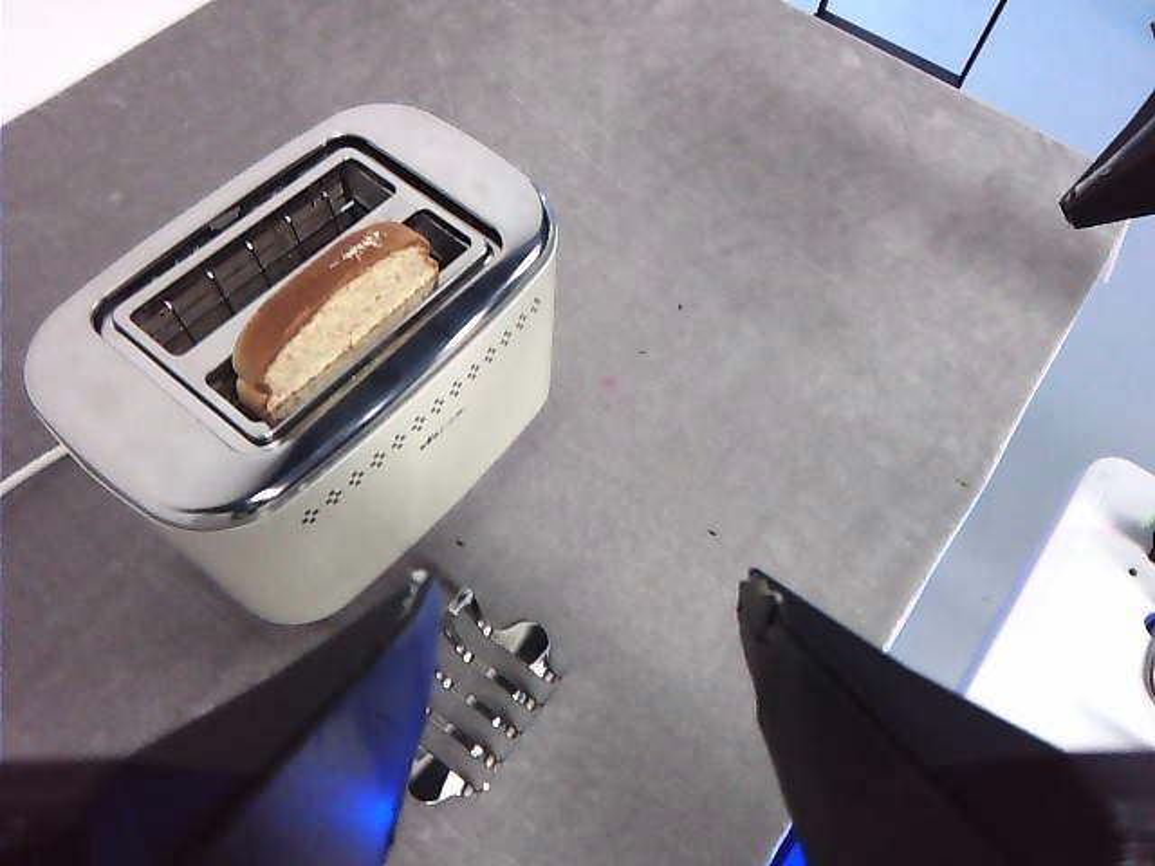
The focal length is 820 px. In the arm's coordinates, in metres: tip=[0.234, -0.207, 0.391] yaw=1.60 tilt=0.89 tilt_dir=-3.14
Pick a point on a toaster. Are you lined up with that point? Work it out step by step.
Toaster: at (295, 509)
Where the gripper would land if lowered vertically: (572, 843)
Gap right in the image ≈ -0.127 m
Gap up in the image ≈ 0.122 m
Image right, in the arm's axes = (cos(yaw), sin(yaw)) = (cos(1.60), sin(1.60)) = (-0.029, 1.000)
Image up, in the arm's axes = (-sin(yaw), cos(yaw)) = (-1.000, -0.029)
Move = gap right * image right + gap up * image up = -0.127 * (-0.029, 1.000) + 0.122 * (-1.000, -0.029) = (-0.118, -0.131) m
Goal = tip + move = (0.234, -0.207) + (-0.118, -0.131) = (0.116, -0.338) m
Distance to move = sqrt((-0.118)^2 + (-0.131)^2) = 0.176 m
Lined up (within 0.02 m)? 0.176 >= 0.02, so no
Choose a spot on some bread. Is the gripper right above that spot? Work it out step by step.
Bread: at (370, 278)
Where the gripper would land if lowered vertically: (572, 843)
Gap right in the image ≈ -0.091 m
Gap up in the image ≈ 0.201 m
Image right, in the arm's axes = (cos(yaw), sin(yaw)) = (cos(1.60), sin(1.60)) = (-0.029, 1.000)
Image up, in the arm's axes = (-sin(yaw), cos(yaw)) = (-1.000, -0.029)
Move = gap right * image right + gap up * image up = -0.091 * (-0.029, 1.000) + 0.201 * (-1.000, -0.029) = (-0.198, -0.097) m
Goal = tip + move = (0.234, -0.207) + (-0.198, -0.097) = (0.036, -0.304) m
Distance to move = sqrt((-0.198)^2 + (-0.097)^2) = 0.220 m
Lined up (within 0.02 m)? 0.220 >= 0.02, so no
